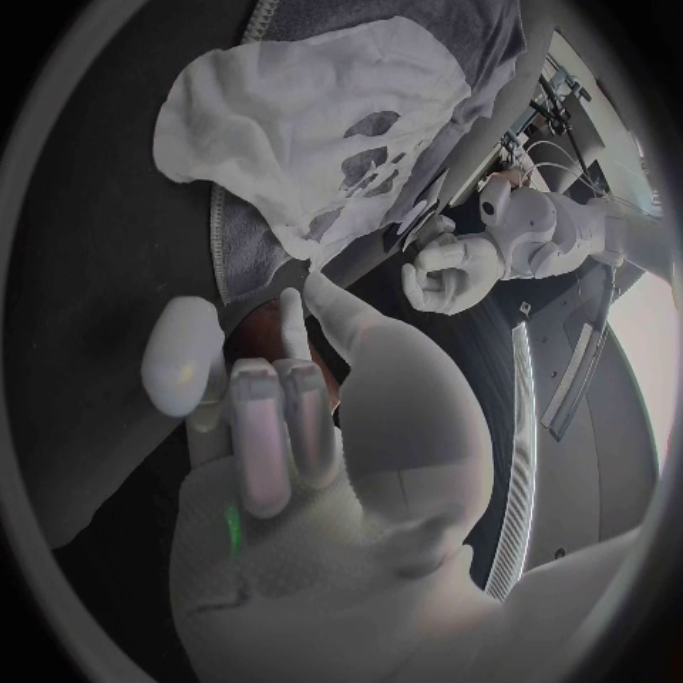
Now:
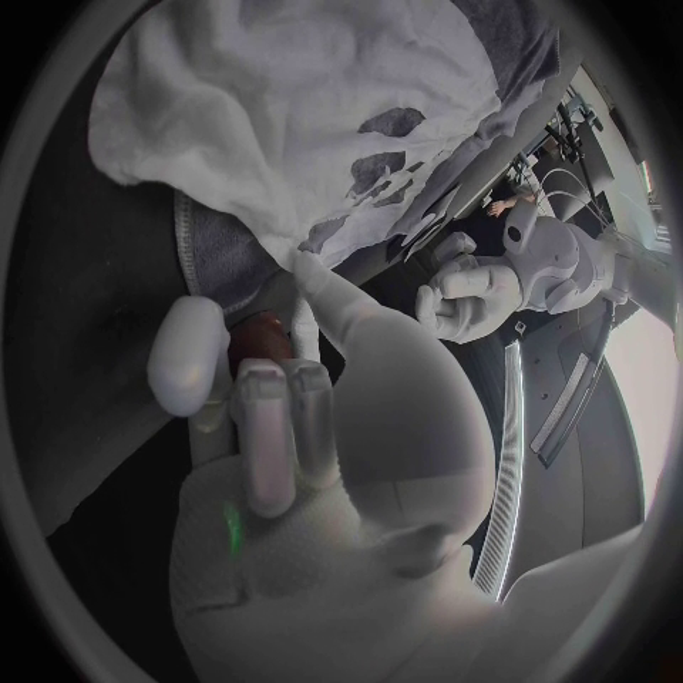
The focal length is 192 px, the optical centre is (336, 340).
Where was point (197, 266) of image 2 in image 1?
[224, 252]
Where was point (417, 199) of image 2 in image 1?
[406, 188]
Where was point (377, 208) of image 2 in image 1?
[368, 198]
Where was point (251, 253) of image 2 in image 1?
[266, 242]
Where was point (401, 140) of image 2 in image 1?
[382, 137]
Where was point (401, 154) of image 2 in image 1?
[384, 149]
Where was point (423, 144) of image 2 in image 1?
[402, 137]
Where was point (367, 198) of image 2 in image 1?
[358, 189]
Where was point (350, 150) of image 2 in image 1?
[339, 151]
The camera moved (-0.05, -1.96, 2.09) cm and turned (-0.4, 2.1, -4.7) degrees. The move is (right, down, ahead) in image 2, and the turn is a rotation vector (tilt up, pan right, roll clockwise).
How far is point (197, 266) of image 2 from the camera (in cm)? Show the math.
Match in image 1: (224, 252)
Lens distortion: too large to triangulate
Depth ~ 7.2 cm
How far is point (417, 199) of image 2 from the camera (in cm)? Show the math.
Match in image 1: (406, 188)
Lens distortion: too large to triangulate
Depth ~ 20.5 cm
